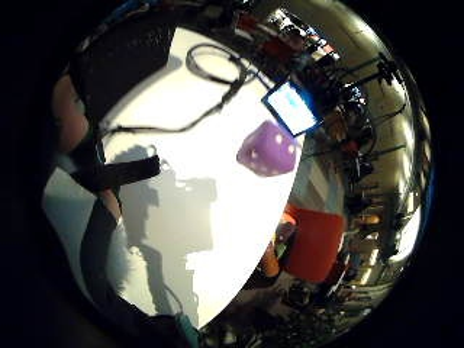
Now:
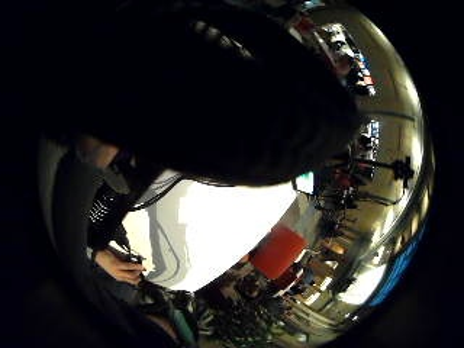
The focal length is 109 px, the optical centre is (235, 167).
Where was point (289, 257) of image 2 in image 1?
[333, 248]
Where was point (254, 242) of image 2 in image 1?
[266, 239]
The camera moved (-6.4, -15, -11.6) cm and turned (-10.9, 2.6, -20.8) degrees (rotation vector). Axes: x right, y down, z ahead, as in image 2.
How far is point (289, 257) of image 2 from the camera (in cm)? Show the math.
In image 1: (333, 248)
Lens distortion: too large to triangulate
Depth: about 52.2 cm
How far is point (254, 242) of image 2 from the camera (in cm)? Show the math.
In image 1: (266, 239)
Lens distortion: too large to triangulate
Depth: about 34.1 cm
